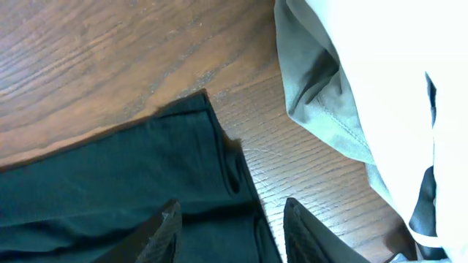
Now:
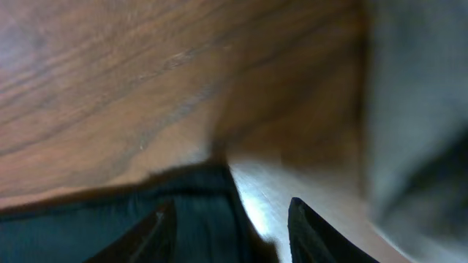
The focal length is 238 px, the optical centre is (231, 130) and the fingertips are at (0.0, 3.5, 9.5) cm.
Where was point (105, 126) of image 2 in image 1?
[128, 80]
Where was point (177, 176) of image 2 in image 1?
[175, 105]
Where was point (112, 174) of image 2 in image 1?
[133, 113]
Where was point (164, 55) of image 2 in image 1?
[164, 32]
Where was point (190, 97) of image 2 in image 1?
[181, 55]
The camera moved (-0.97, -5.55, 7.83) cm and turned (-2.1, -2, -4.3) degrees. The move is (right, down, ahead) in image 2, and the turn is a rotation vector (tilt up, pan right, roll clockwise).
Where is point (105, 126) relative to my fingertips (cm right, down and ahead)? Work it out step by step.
Match in image 1: (128, 80)
Lens distortion: small
Corrected for the turn = (128, 80) rotated by (2.1, 2, 4.3) degrees = (141, 64)
Parallax in y = 64 − 126 = -62 px
Pixels from centre = 64 − 130 = -66 px
Depth = (focal length × move down − pixels from centre × move ahead) ÷ parallax = (238 × (-5.55) − (-66) × 7.83) ÷ (-62) = (-1320.9 − (-516.78)) ÷ (-62) = -804.12 ÷ (-62) = 13.0 cm
Right of the camera = (x − centre x) × depth ÷ focal length = (105 − 231) × 13.0 ÷ 238 = -6.9 cm
Down from the camera = (y − centre y) × depth ÷ focal length = (126 − 130) × 13.0 ÷ 238 = -0.2 cm
Offset = (right, down, depth) − fingertips = (-6.9, -0.2, 13.0) − (0.0, 3.5, 9.5) = (-6.9, -3.7, 3.5) cm
Between the fingers? no
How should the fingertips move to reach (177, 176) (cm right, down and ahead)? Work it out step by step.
Match in image 1: (175, 105)
Lens distortion: small
Corrected for the turn = (175, 105) rotated by (2.1, 2, 4.3) degrees = (186, 93)
Parallax in y = 93 − 176 = -83 px
Pixels from centre = 93 − 130 = -37 px
Depth = (focal length × move down − pixels from centre × move ahead) ÷ parallax = (238 × (-5.55) − (-37) × 7.83) ÷ (-83) = (-1320.9 − (-289.71)) ÷ (-83) = -1031.19 ÷ (-83) = 12.4 cm
Right of the camera = (x − centre x) × depth ÷ focal length = (177 − 231) × 12.4 ÷ 238 = -2.8 cm
Down from the camera = (y − centre y) × depth ÷ focal length = (176 − 130) × 12.4 ÷ 238 = 2.4 cm
Offset = (right, down, depth) − fingertips = (-2.8, 2.4, 12.4) − (0.0, 3.5, 9.5) = (-2.8, -1.1, 2.9) cm
Between the fingers? no
